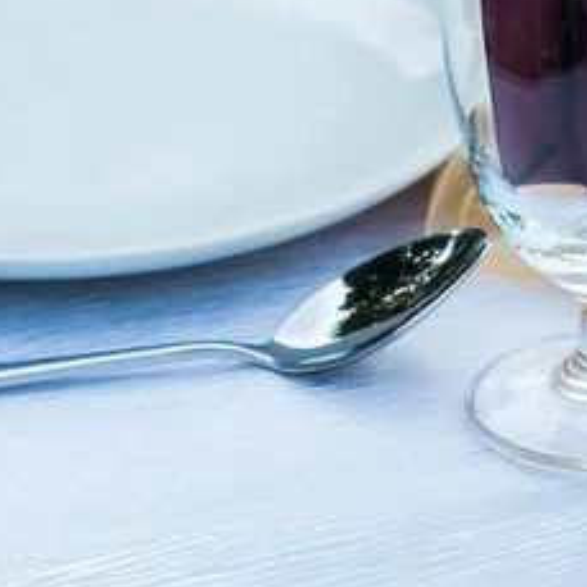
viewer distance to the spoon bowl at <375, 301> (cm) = 86.6
